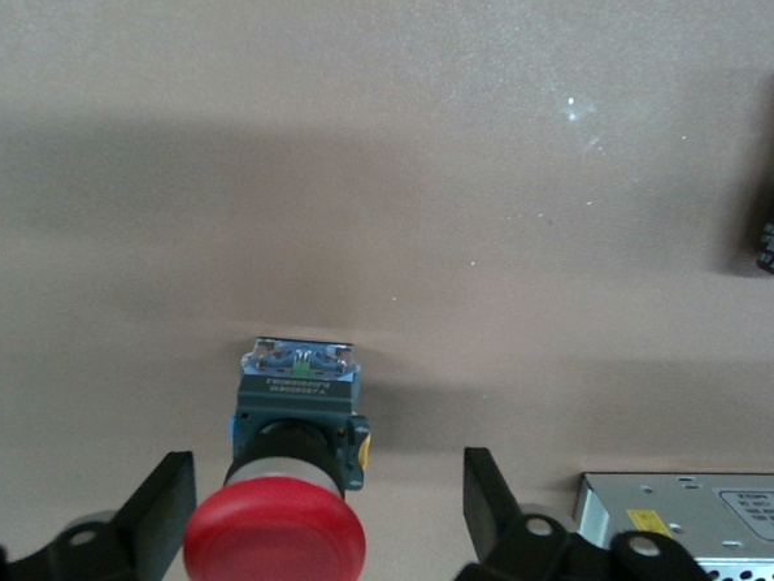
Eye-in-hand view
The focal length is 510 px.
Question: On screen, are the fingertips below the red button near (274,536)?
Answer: no

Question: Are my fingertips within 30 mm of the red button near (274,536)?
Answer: no

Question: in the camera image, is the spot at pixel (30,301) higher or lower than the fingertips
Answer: higher

